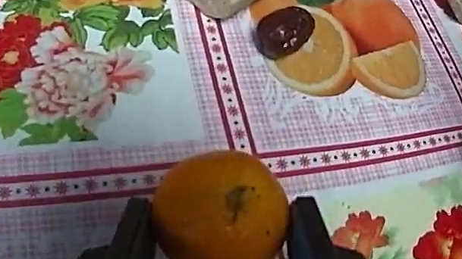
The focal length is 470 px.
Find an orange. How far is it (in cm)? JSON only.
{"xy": [221, 217], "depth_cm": 10.4}
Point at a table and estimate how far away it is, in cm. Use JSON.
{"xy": [73, 130], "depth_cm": 15.0}
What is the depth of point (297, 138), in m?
0.17
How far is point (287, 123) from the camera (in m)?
0.17
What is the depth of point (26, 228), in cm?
12.9
